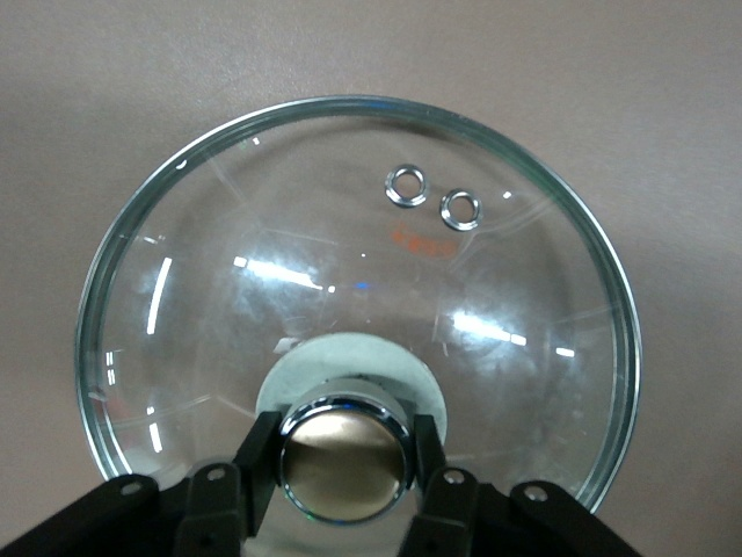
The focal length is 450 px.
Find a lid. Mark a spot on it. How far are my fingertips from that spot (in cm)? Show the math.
Where the fingertips would meet: at (346, 453), depth ≈ 16.4 cm
Lid: at (387, 221), depth ≈ 20.8 cm
Ahead = object depth − fingertip depth = 20.8 − 16.4 = 4.4 cm
Right of the fingertips ≈ 1.6 cm
Down from the fingertips ≈ -9.1 cm
Distance = √(ahead² + right² + down²) = √(4.4² + 1.6² + (-9.1)²) = 10.2 cm
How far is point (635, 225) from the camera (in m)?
0.20
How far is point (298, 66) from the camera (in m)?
0.20
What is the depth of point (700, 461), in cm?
23.1
